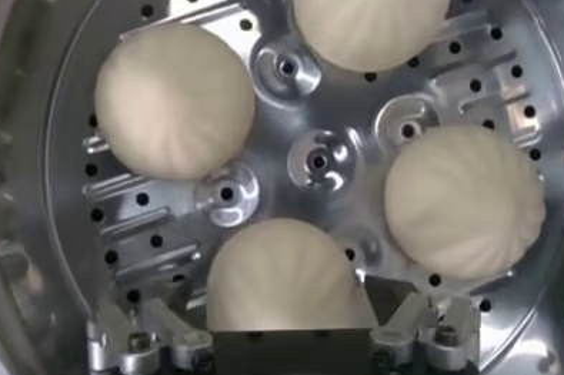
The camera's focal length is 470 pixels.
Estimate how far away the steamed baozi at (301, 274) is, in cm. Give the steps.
Actual size ≈ 7.4 cm
Opposite edges: (209, 276), (355, 273)
Apparent size = √((355 − 209)² + (276 − 273)²) = 146 px
Depth = focal length × actual size ÷ apparent size = 470 × 7.4 ÷ 146 = 23.8 cm
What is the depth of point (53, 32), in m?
0.22
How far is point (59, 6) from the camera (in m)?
0.22
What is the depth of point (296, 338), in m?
0.17
